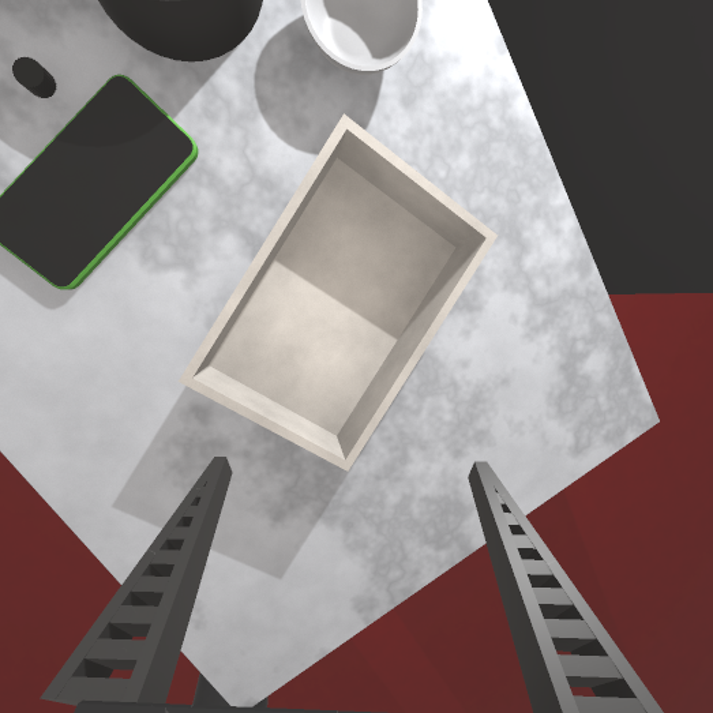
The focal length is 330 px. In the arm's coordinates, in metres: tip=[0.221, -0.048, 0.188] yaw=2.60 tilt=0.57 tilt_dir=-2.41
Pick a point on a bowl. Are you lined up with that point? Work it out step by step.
Bowl: pixel (361, 11)
Spot straight below the gripper: (316, 375)
Offset right in the image ≈ 0.036 m
Offset up in the image ≈ 0.275 m
Image right, in the arm's axes = (cos(yaw), sin(yaw)) = (cos(2.60), sin(2.60)) = (-0.857, 0.516)
Image up, in the arm's axes = (-sin(yaw), cos(yaw)) = (-0.516, -0.857)
Move = offset right × image right + offset up × image up = 0.036 × (-0.857, 0.516) + 0.275 × (-0.516, -0.857) = (-0.173, -0.217) m
New position = tip + move = (0.221, -0.048) + (-0.173, -0.217) = (0.048, -0.265) m
Length of the move = √((-0.173)² + (-0.217)²) = 0.278 m
Lined up (within 0.02 m)? 0.278 ≥ 0.02, so no
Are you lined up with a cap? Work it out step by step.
Cap: pixel (34, 77)
Spot straight below the gripper: (316, 375)
Offset right in the image ≈ -0.180 m
Offset up in the image ≈ 0.203 m
Image right, in the arm's axes = (cos(yaw), sin(yaw)) = (cos(2.60), sin(2.60)) = (-0.857, 0.516)
Image up, in the arm's axes = (-sin(yaw), cos(yaw)) = (-0.516, -0.857)
Move = offset right × image right + offset up × image up = -0.180 × (-0.857, 0.516) + 0.203 × (-0.516, -0.857) = (0.050, -0.267) m
New position = tip + move = (0.221, -0.048) + (0.050, -0.267) = (0.271, -0.315) m
Length of the move = √(0.050² + (-0.267)²) = 0.272 m
Lined up (within 0.02 m)? 0.272 ≥ 0.02, so no
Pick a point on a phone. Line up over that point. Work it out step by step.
Phone: pixel (90, 184)
Spot straight below the gripper: (316, 375)
Offset right in the image ≈ -0.155 m
Offset up in the image ≈ 0.140 m
Image right, in the arm's axes = (cos(yaw), sin(yaw)) = (cos(2.60), sin(2.60)) = (-0.857, 0.516)
Image up, in the arm's axes = (-sin(yaw), cos(yaw)) = (-0.516, -0.857)
Move = offset right × image right + offset up × image up = -0.155 × (-0.857, 0.516) + 0.140 × (-0.516, -0.857) = (0.061, -0.200) m
New position = tip + move = (0.221, -0.048) + (0.061, -0.200) = (0.282, -0.248) m
Length of the move = √(0.061² + (-0.200)²) = 0.209 m
Already lined up (within 0.02 m)? 0.209 ≥ 0.02, so no
